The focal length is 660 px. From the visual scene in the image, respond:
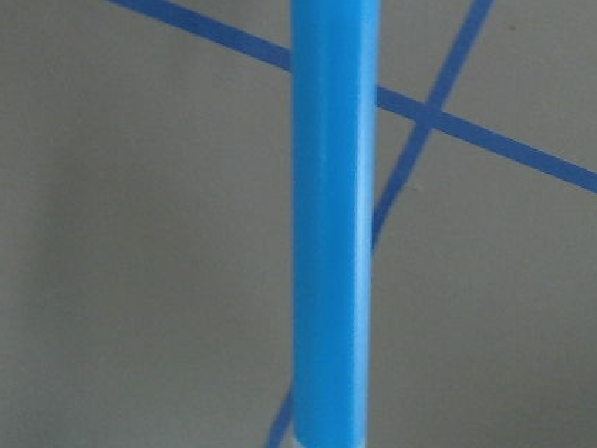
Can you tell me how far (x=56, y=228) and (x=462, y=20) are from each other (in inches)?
9.36

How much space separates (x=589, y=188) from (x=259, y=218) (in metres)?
0.20

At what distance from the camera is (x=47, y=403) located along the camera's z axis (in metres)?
0.36

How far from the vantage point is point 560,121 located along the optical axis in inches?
14.75

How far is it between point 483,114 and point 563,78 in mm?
49

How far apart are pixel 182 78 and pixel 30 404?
0.655 feet

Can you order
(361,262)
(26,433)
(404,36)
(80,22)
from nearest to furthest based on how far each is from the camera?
(361,262), (80,22), (404,36), (26,433)

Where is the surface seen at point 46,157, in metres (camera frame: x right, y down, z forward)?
(-0.127, -0.034, 0.323)

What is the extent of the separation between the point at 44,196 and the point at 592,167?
30.6 centimetres

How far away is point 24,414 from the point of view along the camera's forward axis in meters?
0.36

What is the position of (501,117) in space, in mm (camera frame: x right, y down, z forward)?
(112, -59, 366)

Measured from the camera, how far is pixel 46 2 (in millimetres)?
302

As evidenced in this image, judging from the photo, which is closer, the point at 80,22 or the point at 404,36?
the point at 80,22

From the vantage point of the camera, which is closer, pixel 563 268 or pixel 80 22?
pixel 80 22

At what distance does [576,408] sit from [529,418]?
0.03m

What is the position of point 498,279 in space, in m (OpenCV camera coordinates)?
(0.119, 0.033, 0.398)

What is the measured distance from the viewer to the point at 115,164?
331 mm

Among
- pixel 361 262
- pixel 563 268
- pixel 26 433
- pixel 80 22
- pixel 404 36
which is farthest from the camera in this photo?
pixel 563 268

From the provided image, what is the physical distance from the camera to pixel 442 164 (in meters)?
0.37

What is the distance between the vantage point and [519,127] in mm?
370

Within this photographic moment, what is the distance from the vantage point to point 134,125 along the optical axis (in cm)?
32.7

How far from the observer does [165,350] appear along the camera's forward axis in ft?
1.21
